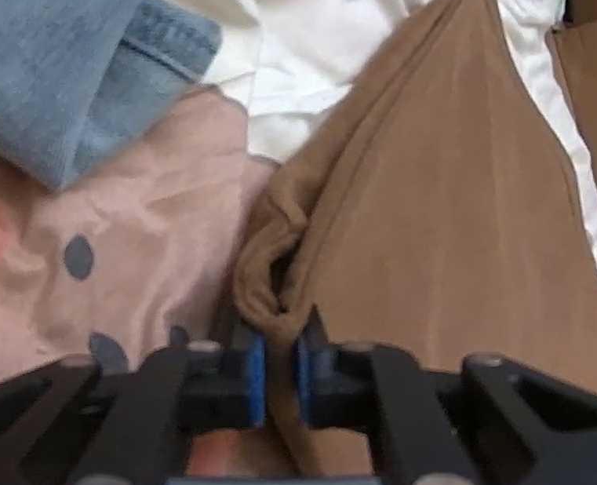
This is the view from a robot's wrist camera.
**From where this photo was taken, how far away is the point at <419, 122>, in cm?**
Around 25.9 cm

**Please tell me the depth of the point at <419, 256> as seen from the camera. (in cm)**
Around 23.7 cm

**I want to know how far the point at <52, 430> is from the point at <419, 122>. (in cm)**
Around 22.1 cm

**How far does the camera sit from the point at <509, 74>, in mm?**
Around 355 mm

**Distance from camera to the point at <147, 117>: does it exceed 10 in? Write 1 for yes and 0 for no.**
0

